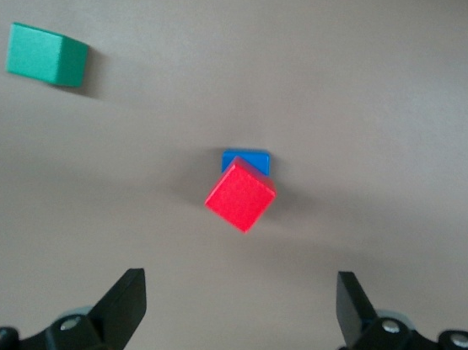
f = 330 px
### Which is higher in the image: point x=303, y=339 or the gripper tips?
the gripper tips

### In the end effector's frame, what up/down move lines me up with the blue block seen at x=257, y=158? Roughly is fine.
4 centimetres up

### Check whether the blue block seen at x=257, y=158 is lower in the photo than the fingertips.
no

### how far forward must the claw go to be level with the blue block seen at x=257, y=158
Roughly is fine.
~19 centimetres

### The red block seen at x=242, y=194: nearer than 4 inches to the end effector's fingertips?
no

